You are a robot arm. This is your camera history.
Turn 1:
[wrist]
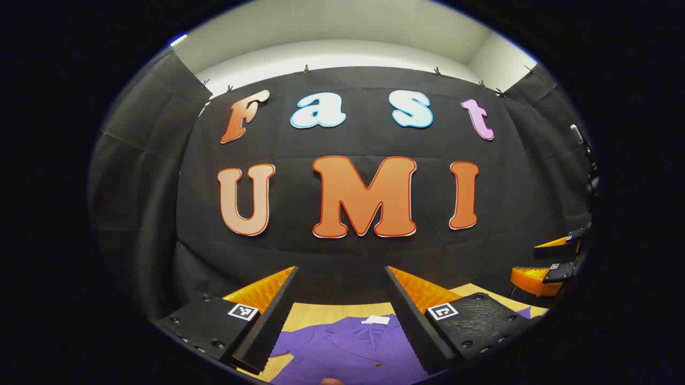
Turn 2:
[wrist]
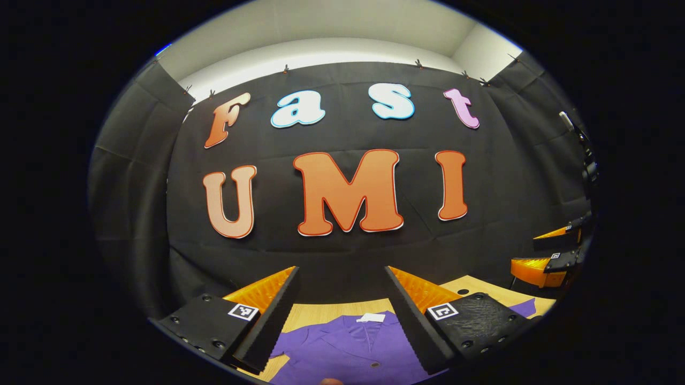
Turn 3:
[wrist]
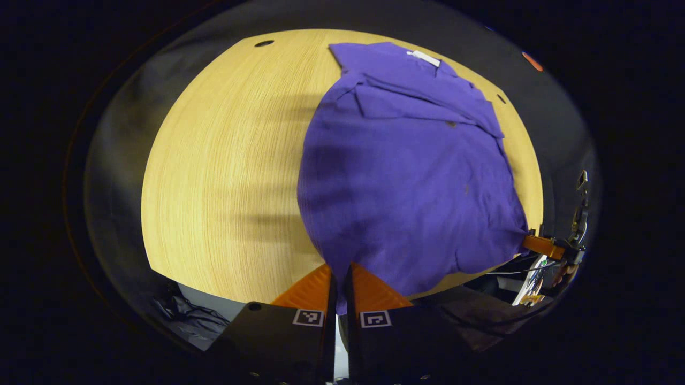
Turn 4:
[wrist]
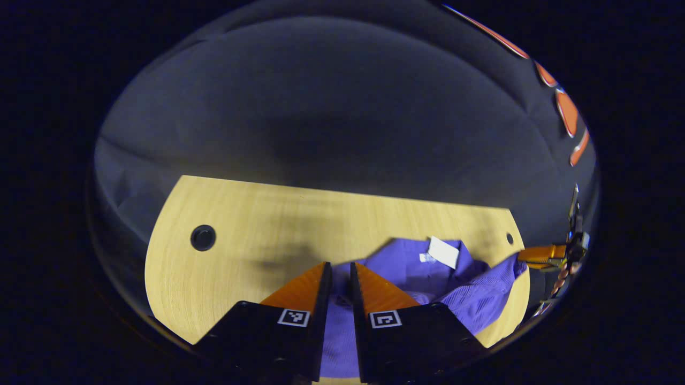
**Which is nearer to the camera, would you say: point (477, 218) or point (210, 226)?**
point (210, 226)

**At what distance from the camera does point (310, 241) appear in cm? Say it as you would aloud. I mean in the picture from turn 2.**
forty-five centimetres

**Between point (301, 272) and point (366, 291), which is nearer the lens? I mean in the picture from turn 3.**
point (366, 291)

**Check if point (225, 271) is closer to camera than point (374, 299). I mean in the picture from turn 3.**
no

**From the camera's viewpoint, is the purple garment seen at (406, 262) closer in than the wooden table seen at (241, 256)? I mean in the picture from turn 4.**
no

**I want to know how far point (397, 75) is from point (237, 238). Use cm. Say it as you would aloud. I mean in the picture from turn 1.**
one hundred centimetres

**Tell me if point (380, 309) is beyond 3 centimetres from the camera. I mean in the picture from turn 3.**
yes

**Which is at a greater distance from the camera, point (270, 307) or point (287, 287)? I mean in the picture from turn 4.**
point (287, 287)

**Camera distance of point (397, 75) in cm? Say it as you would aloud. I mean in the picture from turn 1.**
fifty-four centimetres

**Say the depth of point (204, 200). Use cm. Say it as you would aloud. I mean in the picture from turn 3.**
eighteen centimetres

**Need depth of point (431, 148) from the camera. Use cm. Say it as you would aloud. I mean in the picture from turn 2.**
forty-four centimetres

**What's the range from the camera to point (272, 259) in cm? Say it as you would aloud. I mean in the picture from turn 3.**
nineteen centimetres

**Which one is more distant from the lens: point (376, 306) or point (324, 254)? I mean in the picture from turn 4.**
point (324, 254)

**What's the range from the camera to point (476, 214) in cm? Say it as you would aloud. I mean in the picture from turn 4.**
forty-one centimetres

